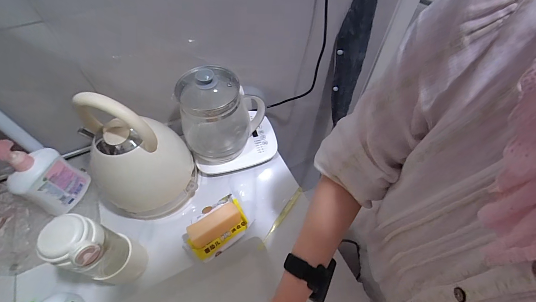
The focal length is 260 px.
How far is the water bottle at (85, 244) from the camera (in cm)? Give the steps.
Opposite edges: (40, 231), (145, 269)
Real span ≈ 18.6 cm
Apparent span = √((145 − 40)² + (269 − 231)²) = 112 px
Distance from the camera = focal length × real span / apparent span = 260 × 18.6 / 112 = 43.2 cm
